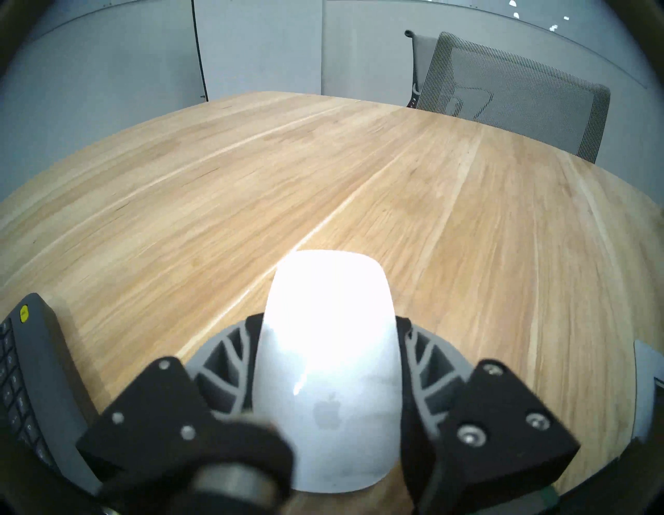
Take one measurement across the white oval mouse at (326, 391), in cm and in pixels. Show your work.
Physical size ≈ 10.5 cm
Edges: (323, 492), (332, 250)
Size in pixels = √((332 - 323)² + (492 - 250)²) = 242 px
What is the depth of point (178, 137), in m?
0.372
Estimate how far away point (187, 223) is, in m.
0.208
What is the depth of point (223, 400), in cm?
7.1
